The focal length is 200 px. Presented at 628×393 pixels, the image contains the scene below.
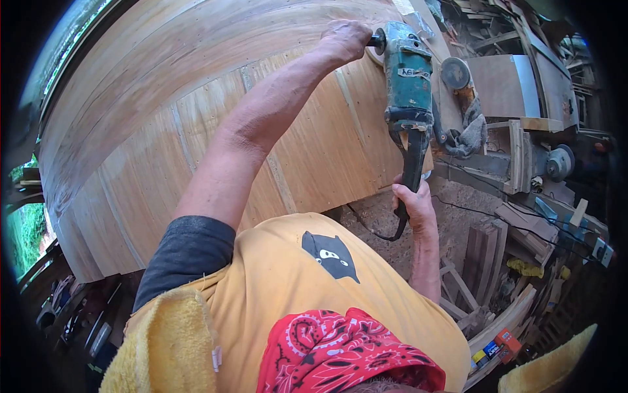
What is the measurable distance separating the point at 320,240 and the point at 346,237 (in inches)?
2.17

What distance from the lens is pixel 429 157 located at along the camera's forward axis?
489 millimetres

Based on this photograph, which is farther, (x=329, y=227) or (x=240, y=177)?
(x=329, y=227)

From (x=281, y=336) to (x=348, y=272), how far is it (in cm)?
13.7

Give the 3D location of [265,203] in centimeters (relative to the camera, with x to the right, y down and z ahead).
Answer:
(-12.2, 1.6, 48.7)

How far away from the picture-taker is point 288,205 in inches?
19.49

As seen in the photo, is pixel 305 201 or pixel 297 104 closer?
pixel 297 104

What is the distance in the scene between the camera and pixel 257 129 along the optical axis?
24.0 cm

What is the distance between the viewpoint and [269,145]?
0.275 meters

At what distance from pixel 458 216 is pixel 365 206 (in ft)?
3.123

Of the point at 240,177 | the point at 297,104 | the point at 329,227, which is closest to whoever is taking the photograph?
the point at 240,177

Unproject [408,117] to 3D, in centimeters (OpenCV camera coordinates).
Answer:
(18.2, -15.5, 34.0)

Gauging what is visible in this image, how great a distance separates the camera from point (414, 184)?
0.381 meters

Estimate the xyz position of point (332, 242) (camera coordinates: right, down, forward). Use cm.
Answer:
(2.7, 7.0, 30.5)

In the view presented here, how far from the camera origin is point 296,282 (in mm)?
184

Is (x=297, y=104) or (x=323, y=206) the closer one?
(x=297, y=104)

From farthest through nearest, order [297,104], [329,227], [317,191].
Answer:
[317,191], [329,227], [297,104]

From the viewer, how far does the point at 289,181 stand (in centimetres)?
48.0

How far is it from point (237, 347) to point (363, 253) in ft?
0.747

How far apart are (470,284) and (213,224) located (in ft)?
8.056

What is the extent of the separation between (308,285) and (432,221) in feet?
1.019

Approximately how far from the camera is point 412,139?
35.0cm

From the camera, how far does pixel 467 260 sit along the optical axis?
1.626 metres
